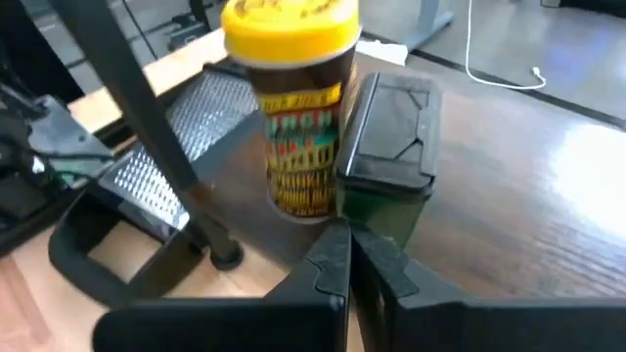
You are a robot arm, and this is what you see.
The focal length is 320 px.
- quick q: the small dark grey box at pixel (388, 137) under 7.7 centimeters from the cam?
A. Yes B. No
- B
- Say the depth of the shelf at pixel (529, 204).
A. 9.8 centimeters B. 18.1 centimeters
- B
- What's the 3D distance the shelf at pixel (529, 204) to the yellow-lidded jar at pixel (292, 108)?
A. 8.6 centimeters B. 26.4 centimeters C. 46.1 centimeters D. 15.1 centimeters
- D
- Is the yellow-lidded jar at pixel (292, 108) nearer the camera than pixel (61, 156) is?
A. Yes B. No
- A
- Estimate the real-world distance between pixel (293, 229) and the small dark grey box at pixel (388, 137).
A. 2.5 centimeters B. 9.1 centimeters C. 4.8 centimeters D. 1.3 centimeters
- B
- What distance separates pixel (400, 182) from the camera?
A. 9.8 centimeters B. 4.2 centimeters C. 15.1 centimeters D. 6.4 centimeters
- A
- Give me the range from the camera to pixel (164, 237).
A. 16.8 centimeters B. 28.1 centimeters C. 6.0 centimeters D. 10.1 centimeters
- B
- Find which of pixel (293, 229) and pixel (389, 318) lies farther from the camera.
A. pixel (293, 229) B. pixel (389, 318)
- A
